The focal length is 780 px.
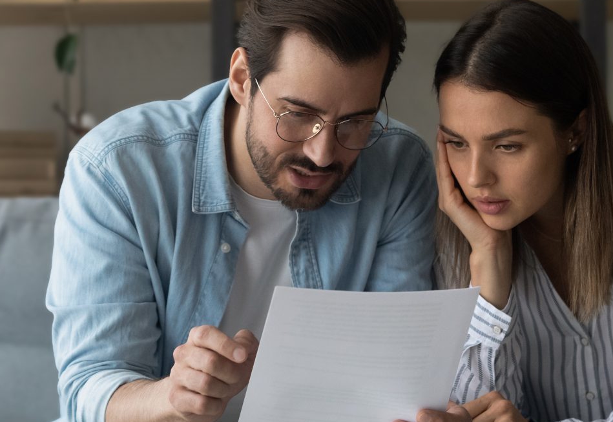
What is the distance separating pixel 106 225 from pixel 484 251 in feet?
2.20

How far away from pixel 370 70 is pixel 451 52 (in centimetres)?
16

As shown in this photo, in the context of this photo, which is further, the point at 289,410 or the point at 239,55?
the point at 239,55

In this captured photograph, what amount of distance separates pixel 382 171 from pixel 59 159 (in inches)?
76.3

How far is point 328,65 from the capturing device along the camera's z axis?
1.26m

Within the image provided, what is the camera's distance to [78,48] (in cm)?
312

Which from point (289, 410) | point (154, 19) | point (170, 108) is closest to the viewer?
point (289, 410)

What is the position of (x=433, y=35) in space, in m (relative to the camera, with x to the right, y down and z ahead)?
(0.50, -0.70, 3.07)

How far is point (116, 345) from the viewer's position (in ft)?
4.12

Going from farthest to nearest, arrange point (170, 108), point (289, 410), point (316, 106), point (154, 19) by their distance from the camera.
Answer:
point (154, 19)
point (170, 108)
point (316, 106)
point (289, 410)

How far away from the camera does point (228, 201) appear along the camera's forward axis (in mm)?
1399

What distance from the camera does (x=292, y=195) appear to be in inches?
54.0

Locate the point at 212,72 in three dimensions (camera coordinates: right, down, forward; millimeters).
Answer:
(-333, -493, 2771)

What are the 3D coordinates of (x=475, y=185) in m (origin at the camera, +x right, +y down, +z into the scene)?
(0.29, -0.04, 1.32)

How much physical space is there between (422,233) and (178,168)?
49 cm

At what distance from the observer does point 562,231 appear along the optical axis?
1.49 meters

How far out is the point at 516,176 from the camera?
1.30 metres

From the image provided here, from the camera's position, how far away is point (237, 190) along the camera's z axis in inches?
58.1

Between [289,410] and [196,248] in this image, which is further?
[196,248]

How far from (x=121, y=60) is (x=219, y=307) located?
78.3 inches

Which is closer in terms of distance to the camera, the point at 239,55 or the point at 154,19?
the point at 239,55

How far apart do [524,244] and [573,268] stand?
0.12 metres

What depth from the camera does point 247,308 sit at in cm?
146
